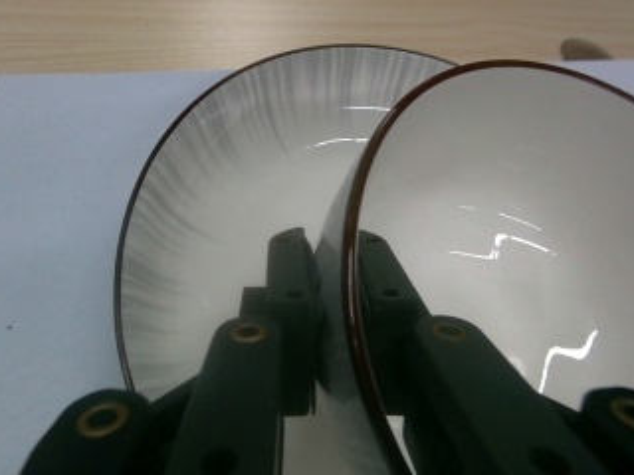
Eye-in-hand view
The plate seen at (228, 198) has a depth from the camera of 14.1 centimetres.
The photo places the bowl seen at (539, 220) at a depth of 13.1 centimetres.
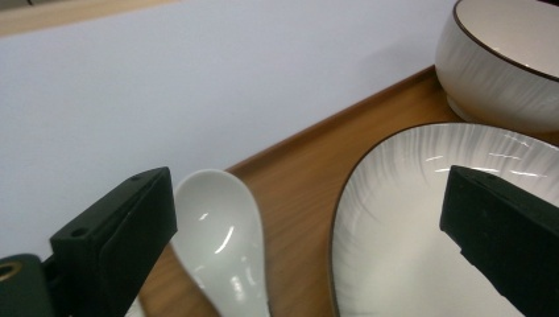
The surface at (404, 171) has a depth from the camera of 16.5 centimetres.
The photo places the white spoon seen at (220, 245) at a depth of 13.3 centimetres.
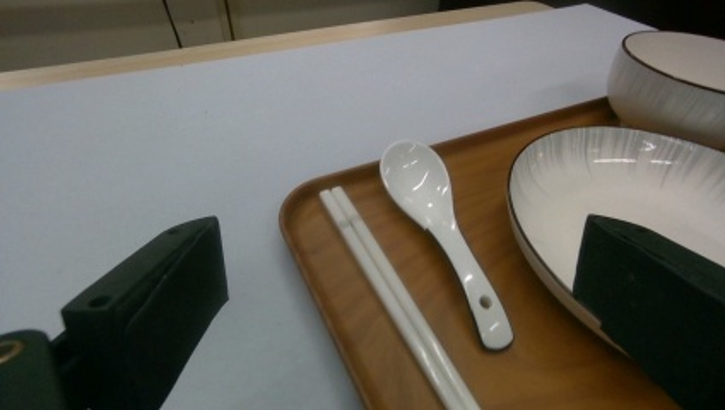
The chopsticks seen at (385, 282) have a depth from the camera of 18.8 centimetres.
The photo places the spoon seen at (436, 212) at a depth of 21.6 centimetres.
